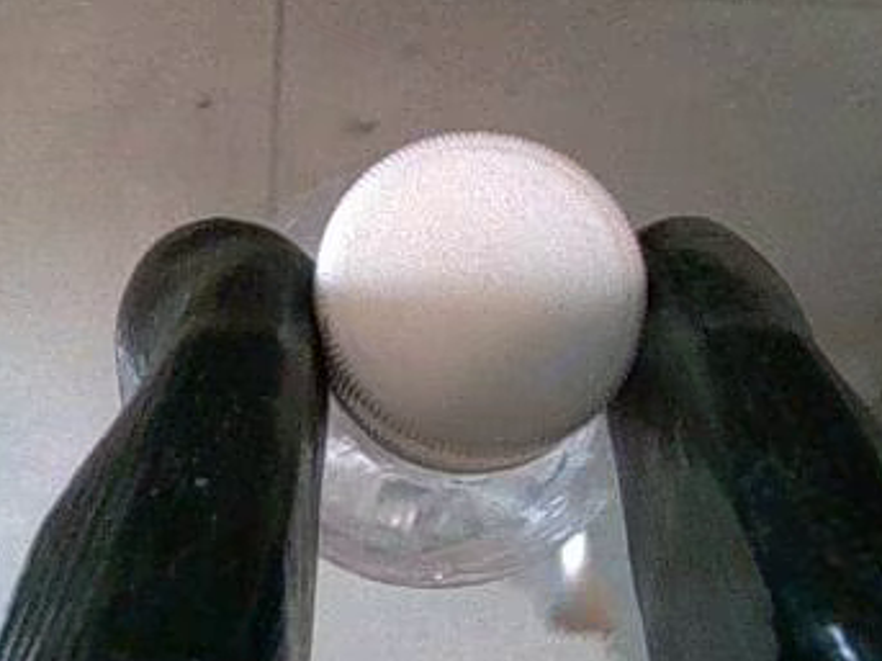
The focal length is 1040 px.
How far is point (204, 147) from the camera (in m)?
0.656
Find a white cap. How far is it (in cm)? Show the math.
Position in the image: (479, 268)
Opposite edges: (449, 137), (515, 465)
Apparent size = √((515 − 449)² + (465 − 137)²) = 335 px
Physical size ≈ 2.8 cm
Distance from the camera = focal length × physical size ÷ apparent size = 1040 × 2.8 ÷ 335 = 8.7 cm
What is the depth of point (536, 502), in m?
0.116
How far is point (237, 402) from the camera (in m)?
0.069
